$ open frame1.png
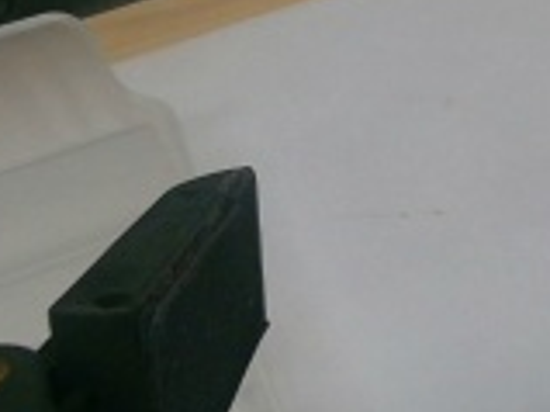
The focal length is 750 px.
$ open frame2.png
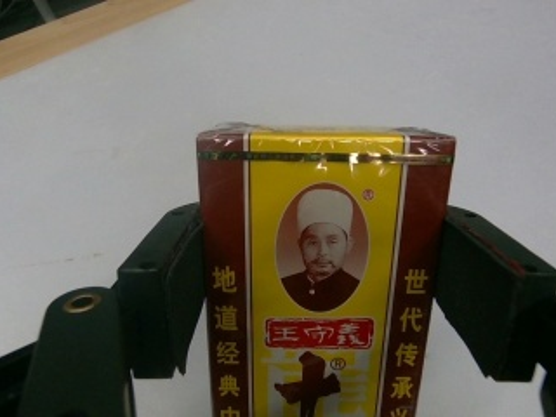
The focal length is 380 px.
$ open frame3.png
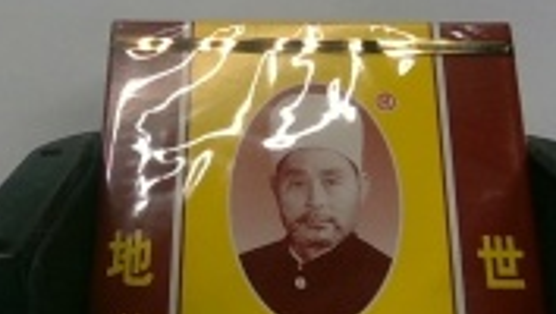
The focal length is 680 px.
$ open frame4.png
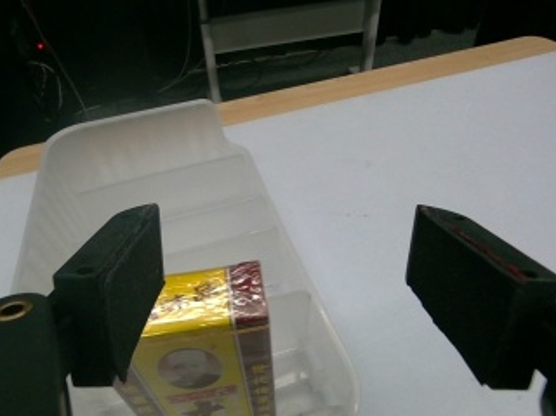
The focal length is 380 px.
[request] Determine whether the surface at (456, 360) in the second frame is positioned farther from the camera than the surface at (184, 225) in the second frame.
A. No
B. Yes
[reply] B
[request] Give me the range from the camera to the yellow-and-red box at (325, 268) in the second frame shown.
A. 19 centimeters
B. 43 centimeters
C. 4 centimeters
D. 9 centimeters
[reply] D
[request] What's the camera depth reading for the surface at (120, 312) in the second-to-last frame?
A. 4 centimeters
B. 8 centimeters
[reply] B
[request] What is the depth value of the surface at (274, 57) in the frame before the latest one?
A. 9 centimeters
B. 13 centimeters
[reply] A
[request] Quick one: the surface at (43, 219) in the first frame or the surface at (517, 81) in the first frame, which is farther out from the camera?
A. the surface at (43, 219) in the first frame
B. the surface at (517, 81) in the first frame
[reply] B
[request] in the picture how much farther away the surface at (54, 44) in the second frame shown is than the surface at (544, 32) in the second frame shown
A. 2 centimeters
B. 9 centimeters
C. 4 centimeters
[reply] C
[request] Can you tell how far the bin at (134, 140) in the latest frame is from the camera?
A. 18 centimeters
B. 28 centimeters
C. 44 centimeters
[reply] B
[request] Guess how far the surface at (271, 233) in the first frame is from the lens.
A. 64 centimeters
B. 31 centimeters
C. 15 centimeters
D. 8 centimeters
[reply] B
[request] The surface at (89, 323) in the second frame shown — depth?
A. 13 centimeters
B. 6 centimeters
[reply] B
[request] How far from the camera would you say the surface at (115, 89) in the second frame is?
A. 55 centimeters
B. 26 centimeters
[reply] B
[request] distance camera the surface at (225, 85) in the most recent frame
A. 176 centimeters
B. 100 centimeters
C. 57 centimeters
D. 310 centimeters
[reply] A
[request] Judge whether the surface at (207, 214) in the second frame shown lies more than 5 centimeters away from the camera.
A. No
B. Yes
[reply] B
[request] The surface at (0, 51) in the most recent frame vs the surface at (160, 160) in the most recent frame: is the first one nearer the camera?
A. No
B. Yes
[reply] A
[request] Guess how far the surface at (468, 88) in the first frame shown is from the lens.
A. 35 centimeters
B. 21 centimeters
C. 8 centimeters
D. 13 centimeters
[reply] A
